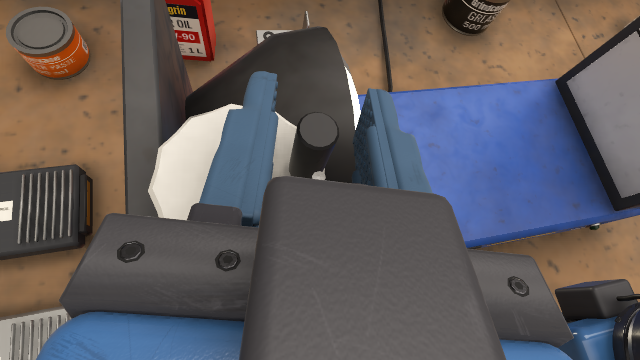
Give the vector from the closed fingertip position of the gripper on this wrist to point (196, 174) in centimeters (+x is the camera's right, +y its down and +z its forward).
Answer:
(-5.4, 2.9, 0.3)

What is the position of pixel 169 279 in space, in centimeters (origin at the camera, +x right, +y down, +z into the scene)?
(-2.7, 1.8, 6.4)

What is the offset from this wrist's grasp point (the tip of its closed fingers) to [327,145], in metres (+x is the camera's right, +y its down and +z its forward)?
(0.004, 0.019, -0.026)

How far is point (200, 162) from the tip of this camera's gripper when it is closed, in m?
0.058

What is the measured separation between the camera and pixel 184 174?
0.157 metres

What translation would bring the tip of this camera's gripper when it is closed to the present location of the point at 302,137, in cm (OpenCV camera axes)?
(-0.5, 1.6, -2.7)

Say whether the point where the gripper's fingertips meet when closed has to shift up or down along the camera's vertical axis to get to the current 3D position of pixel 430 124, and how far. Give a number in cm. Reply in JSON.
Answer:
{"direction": "up", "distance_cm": 4.8}

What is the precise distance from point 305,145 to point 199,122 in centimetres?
6.6

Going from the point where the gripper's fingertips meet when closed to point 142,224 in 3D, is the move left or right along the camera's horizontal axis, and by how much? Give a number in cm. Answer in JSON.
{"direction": "left", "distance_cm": 3.4}

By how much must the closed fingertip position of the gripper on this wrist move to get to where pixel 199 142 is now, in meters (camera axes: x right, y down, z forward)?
(-0.055, 0.014, 0.008)

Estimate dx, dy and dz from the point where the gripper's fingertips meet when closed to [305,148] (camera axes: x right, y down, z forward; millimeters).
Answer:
(-4, 20, -25)

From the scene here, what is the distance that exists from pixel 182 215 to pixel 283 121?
64mm

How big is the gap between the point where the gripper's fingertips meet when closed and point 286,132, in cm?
2.4

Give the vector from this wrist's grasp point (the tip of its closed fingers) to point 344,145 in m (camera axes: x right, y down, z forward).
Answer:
(0.018, 0.007, 0.089)

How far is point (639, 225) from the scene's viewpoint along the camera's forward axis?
616 mm

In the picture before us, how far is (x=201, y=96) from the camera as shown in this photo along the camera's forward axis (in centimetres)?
27.2

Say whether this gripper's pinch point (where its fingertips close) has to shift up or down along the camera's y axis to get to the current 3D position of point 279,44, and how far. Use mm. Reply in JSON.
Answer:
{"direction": "up", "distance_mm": 69}

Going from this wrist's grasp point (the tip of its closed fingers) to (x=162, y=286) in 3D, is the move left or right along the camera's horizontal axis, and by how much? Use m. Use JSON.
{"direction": "left", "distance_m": 0.027}

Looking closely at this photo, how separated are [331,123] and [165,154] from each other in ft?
0.259

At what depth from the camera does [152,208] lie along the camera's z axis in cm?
18.4
